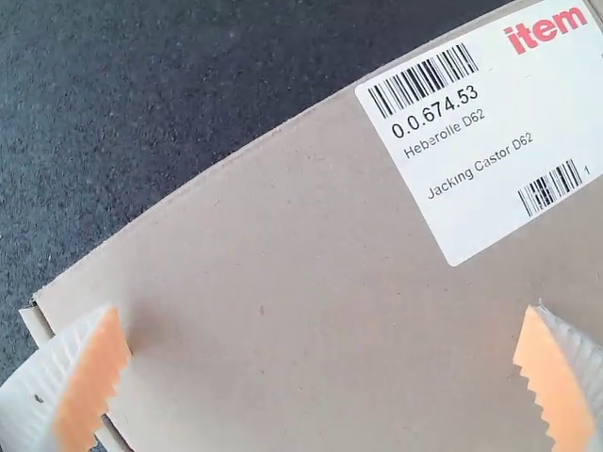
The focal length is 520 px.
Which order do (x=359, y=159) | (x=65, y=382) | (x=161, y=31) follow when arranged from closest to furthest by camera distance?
(x=65, y=382) < (x=359, y=159) < (x=161, y=31)

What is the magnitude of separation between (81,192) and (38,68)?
0.066 m

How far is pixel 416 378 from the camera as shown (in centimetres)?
11.9

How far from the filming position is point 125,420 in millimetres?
116

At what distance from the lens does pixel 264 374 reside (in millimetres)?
117

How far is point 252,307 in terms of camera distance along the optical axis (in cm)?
11.5

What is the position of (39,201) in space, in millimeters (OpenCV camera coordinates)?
(-125, -15, 194)

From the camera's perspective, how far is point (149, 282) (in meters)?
0.113

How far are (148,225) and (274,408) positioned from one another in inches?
2.04

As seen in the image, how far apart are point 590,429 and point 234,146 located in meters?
0.158

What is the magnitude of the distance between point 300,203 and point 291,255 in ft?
0.038

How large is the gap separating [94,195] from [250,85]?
7.8cm

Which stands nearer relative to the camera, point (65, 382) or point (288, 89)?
point (65, 382)

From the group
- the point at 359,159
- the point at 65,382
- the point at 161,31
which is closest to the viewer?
the point at 65,382

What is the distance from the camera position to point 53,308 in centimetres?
11.0

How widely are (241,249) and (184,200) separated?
0.056ft

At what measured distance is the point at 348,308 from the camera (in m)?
0.116

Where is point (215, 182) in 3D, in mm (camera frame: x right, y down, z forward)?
(-24, -12, 112)

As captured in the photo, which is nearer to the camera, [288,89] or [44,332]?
[44,332]

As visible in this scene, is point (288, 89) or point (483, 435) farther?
point (288, 89)

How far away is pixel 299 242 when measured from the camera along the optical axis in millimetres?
114

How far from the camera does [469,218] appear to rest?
11.5 centimetres

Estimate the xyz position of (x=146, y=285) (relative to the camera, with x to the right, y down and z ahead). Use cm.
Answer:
(-4.1, 1.2, 11.3)
